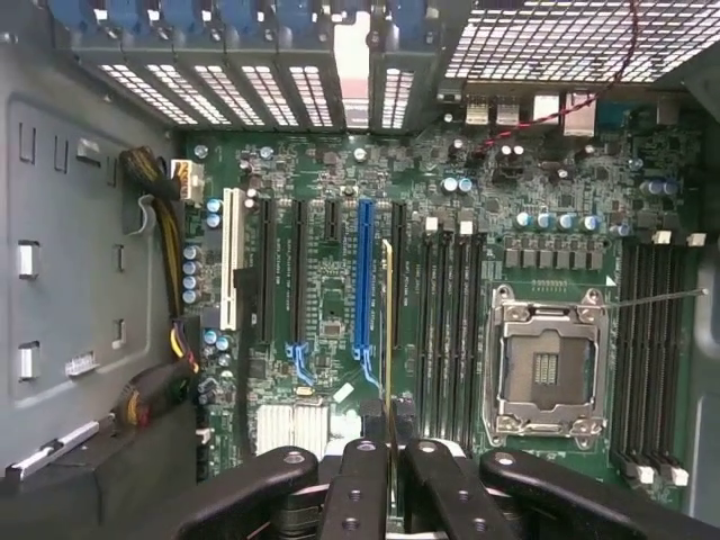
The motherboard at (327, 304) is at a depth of two hundred eighty-four millimetres.
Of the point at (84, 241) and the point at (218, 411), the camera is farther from the point at (218, 411).
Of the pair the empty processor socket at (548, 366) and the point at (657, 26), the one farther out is the empty processor socket at (548, 366).
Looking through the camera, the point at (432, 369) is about two hundred eighty-two millimetres away.
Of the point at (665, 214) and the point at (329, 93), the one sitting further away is the point at (665, 214).
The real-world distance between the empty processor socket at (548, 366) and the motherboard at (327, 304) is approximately one hundred forty-six millimetres.
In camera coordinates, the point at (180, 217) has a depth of two hundred seventy-six millimetres.
